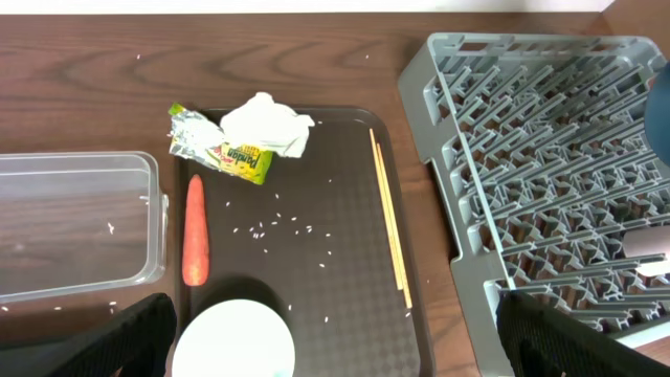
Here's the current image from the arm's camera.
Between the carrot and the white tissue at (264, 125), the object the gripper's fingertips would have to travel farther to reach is the white tissue.
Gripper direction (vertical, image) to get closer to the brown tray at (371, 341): down.
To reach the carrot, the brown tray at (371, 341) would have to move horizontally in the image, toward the left.
